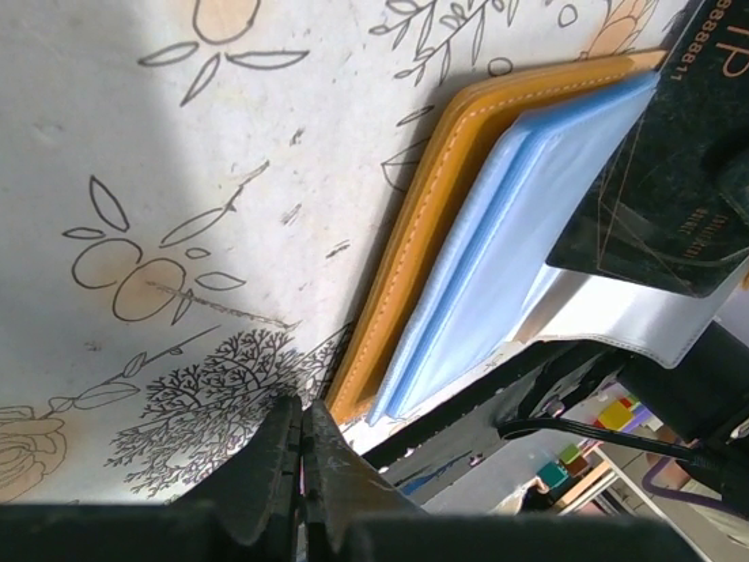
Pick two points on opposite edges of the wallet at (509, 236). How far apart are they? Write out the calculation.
True size ≈ 9.0 cm
Opposite edges: (418, 405), (588, 93)
Size in pixels = √((588 - 418)² + (405 - 93)²) = 355 px
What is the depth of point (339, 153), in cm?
9.3
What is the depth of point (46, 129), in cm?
6.3
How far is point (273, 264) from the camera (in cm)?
10.4
